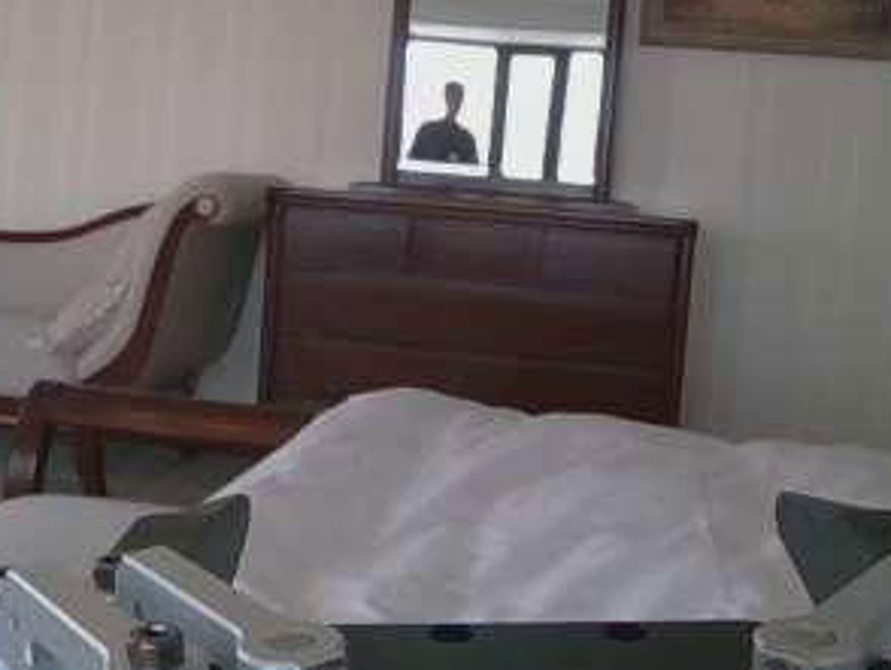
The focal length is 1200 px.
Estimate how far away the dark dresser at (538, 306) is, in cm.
320.4
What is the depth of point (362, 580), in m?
0.973
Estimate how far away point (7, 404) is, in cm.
305.3
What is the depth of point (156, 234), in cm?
304.8
